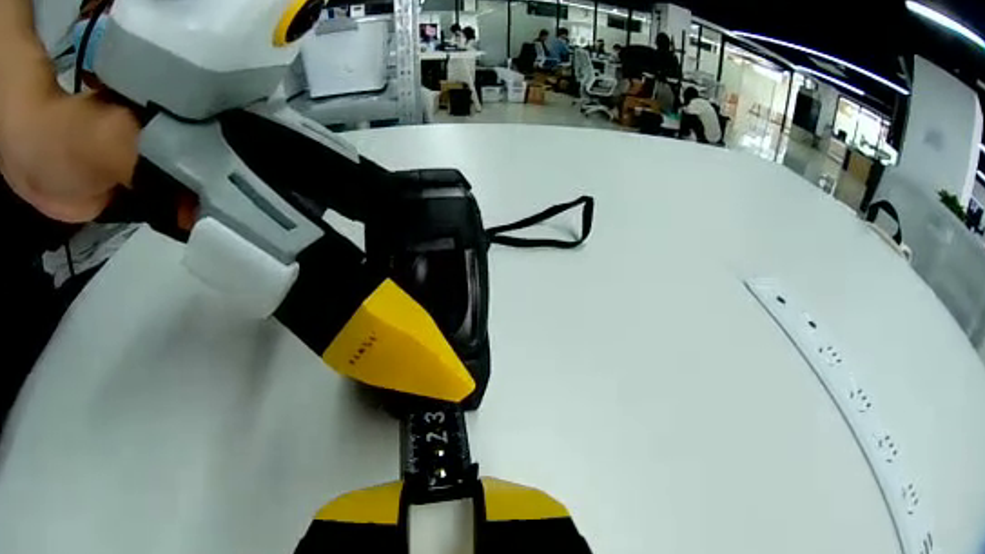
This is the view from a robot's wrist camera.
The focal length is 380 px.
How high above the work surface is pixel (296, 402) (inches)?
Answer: 0 inches.
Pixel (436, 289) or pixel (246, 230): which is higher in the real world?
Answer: Pixel (246, 230).
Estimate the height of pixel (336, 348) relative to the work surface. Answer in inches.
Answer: 2 inches.
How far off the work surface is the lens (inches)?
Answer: 5 inches.
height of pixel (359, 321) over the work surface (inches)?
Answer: 3 inches.
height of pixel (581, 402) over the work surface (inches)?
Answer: 0 inches.
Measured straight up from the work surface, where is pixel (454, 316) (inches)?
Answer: 2 inches.
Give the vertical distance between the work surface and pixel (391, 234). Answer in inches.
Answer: 3 inches.
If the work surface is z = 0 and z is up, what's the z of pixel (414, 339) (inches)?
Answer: 2 inches.
